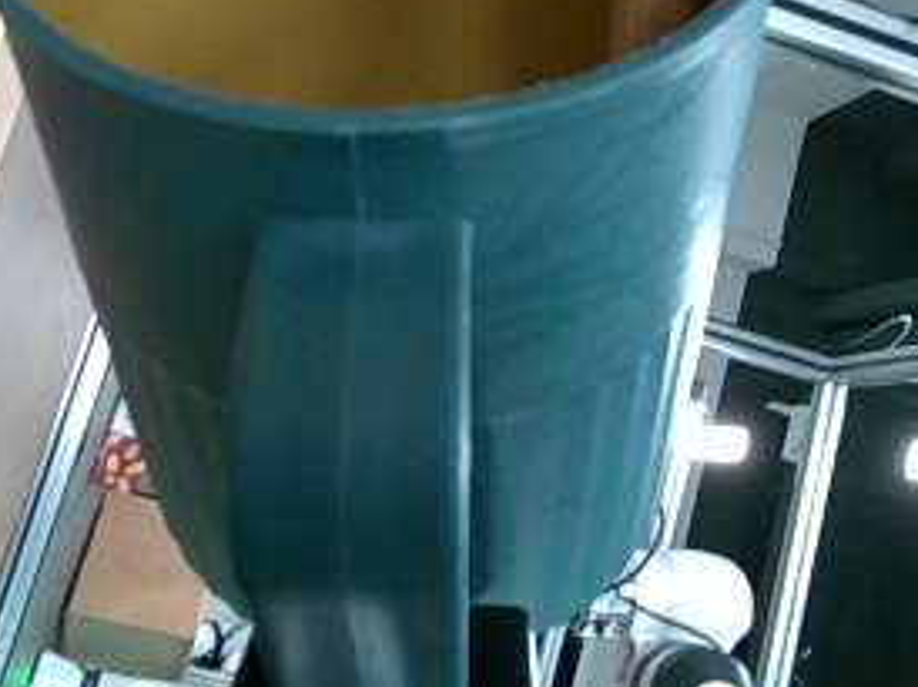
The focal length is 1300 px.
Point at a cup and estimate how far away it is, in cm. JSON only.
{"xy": [390, 229], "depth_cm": 10.1}
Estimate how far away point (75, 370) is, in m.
2.078
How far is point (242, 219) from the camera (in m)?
0.103
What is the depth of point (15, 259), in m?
1.266
